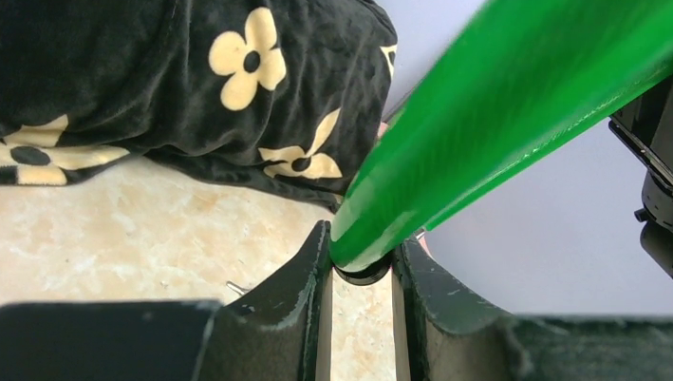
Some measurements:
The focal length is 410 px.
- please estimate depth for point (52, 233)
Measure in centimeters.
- about 36.8 cm
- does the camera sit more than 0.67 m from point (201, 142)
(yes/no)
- no
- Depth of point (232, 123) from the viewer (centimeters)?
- about 47.3 cm
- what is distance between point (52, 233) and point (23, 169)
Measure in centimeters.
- about 6.4 cm
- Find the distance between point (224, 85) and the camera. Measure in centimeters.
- about 44.8 cm
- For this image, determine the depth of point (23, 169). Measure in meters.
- about 0.376 m
